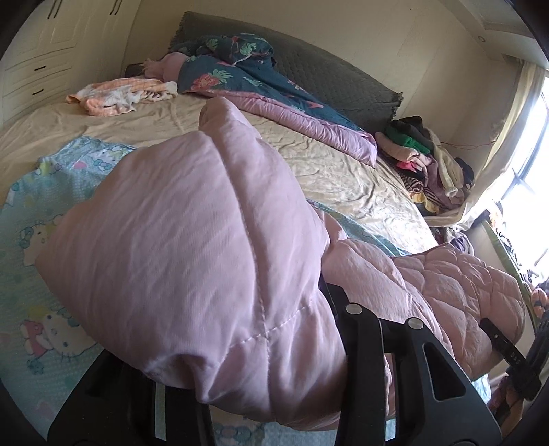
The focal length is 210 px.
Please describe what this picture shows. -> Black grippers are handling a pale pink quilted garment on a bed with a light blue printed cover, with rumpled bedding, a pile of clothes, a white cabinet and a bright curtained window beyond.
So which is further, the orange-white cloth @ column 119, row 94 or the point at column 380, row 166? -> The point at column 380, row 166
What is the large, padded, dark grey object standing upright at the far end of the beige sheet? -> A headboard
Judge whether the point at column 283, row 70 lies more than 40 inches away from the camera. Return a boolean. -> True
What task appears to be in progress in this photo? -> Handling or folding a garment
